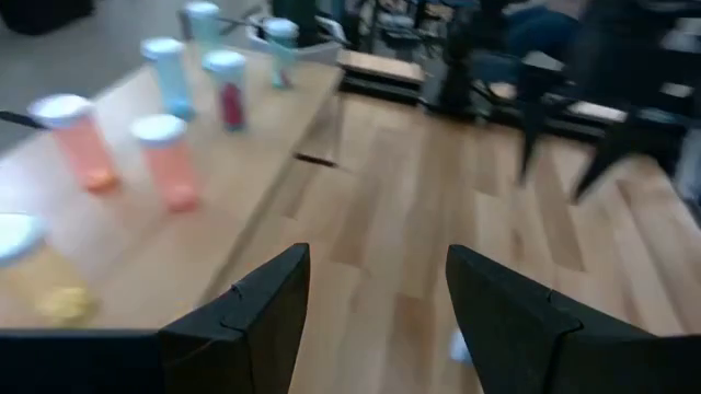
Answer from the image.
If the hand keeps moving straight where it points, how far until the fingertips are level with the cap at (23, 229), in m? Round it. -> 0.04 metres
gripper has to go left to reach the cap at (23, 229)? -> yes
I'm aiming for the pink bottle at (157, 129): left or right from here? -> left
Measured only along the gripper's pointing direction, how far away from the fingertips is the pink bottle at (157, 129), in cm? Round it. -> 10 centimetres
